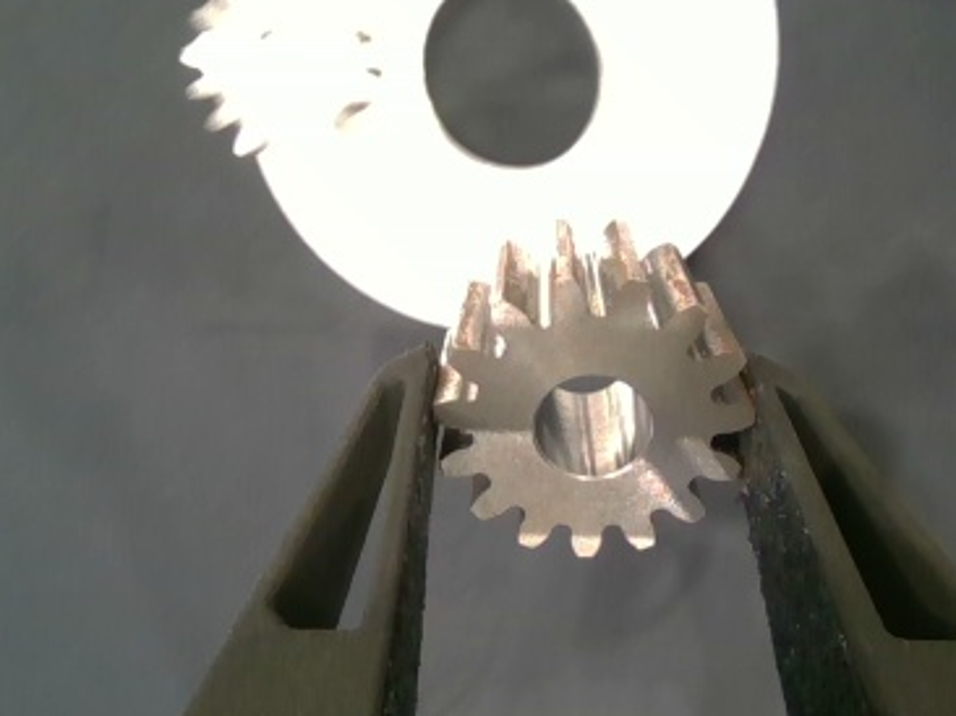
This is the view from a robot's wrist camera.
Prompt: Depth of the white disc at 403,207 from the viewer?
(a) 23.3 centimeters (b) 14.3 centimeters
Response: (a)

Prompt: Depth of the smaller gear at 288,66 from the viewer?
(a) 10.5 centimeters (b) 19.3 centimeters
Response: (b)

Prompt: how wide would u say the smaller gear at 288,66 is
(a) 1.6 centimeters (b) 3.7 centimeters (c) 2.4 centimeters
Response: (b)

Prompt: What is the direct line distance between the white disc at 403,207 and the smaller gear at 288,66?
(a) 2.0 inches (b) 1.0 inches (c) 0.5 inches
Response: (a)

